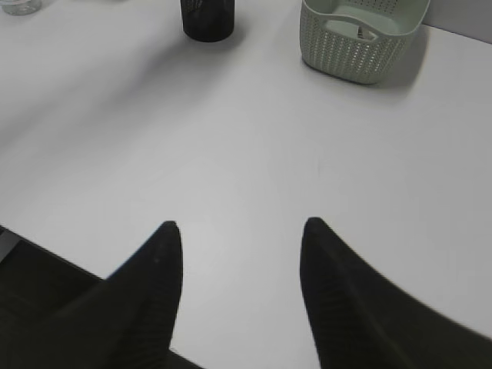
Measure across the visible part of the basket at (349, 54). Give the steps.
Physical size ~ 13.9 cm
Edge pixels: (300, 42), (413, 42)
Size in pixels = 413 - 300 = 113 px
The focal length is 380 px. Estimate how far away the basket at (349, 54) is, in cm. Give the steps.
Distance from the camera = focal length * physical size / size in pixels = 380 * 13.9 / 113 = 46.7 cm
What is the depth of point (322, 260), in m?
0.097
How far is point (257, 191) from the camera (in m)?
0.409
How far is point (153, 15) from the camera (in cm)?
58.4
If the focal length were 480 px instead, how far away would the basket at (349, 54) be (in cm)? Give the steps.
Distance from the camera = focal length * physical size / size in pixels = 480 * 13.9 / 113 = 59.0 cm
